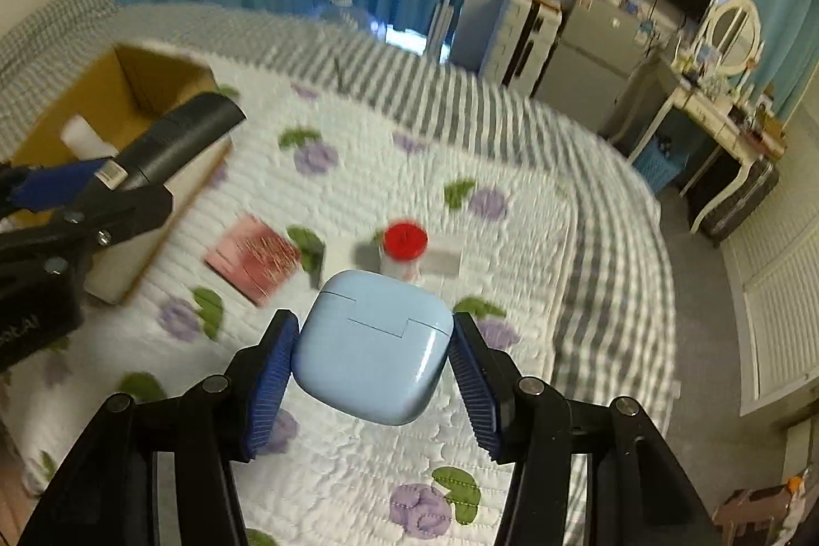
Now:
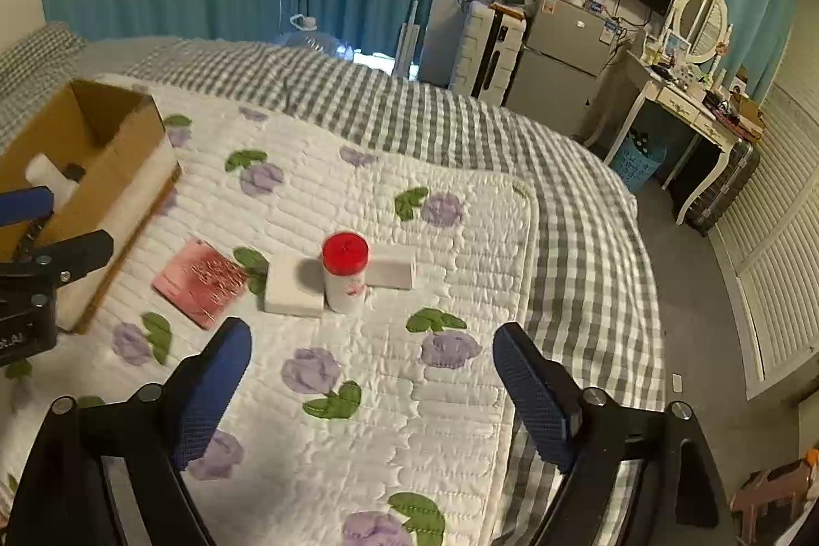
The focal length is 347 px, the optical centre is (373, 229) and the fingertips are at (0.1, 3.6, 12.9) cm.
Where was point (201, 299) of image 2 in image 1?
[255, 275]
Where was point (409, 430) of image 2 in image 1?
[452, 409]
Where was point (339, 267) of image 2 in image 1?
[398, 253]
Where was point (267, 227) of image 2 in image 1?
[321, 207]
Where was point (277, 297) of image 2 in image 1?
[332, 278]
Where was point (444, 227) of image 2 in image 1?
[490, 221]
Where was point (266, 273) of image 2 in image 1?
[321, 254]
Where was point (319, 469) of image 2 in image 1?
[368, 444]
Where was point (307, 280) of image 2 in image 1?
[363, 263]
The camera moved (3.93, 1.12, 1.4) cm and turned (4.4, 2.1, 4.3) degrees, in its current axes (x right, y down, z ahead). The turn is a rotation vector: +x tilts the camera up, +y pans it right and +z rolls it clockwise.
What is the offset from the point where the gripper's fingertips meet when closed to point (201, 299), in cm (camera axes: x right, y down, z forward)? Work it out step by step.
Match in image 1: (255, 275)
Lens distortion: too large to triangulate
Depth by eye ≈ 27.1 cm
Right of the camera ≈ -15.0 cm
Down from the camera ≈ 6.2 cm
From the fingertips = (right, down, depth) - fingertips = (-15.0, 6.2, 27.1) - (0.1, 3.6, 12.9) = (-15.1, 2.6, 14.2) cm
Between the fingers? no
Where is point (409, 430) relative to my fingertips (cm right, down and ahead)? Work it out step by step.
Match in image 1: (452, 409)
Lens distortion: too large to triangulate
Depth by eye ≈ 22.2 cm
Right of the camera ≈ 2.7 cm
Down from the camera ≈ 14.8 cm
From the fingertips = (right, down, depth) - fingertips = (2.7, 14.8, 22.2) - (0.1, 3.6, 12.9) = (2.6, 11.2, 9.3) cm
Between the fingers? no
